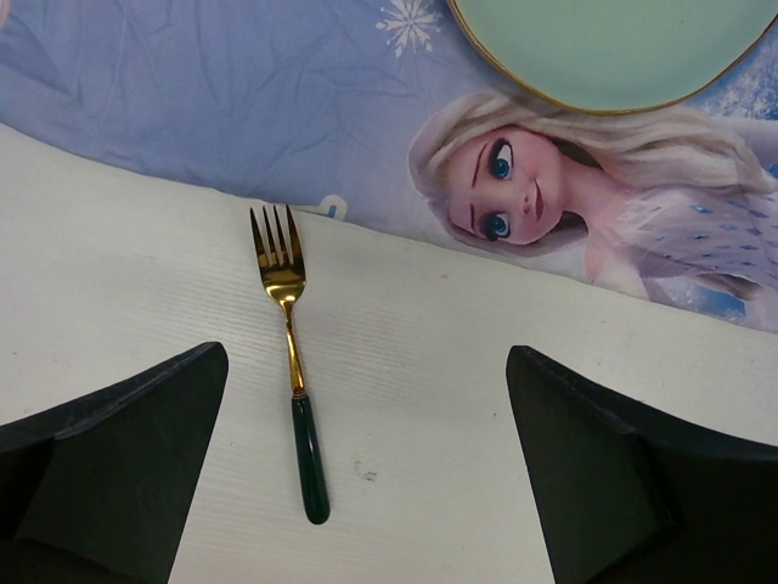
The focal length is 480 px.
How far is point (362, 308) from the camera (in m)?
0.268
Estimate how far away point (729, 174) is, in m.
0.270
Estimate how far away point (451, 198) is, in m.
0.253
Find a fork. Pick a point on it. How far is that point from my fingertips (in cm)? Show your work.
Where the fingertips would meet: pixel (366, 354), depth ≈ 14.9 cm
Fork: pixel (293, 366), depth ≈ 26.8 cm
Ahead = object depth - fingertip depth = 26.8 - 14.9 = 11.9 cm
Right of the fingertips ≈ -4.5 cm
Down from the fingertips ≈ 2.1 cm
Straight-line distance = √(ahead² + right² + down²) = √(11.9² + (-4.5)² + 2.1²) = 12.9 cm
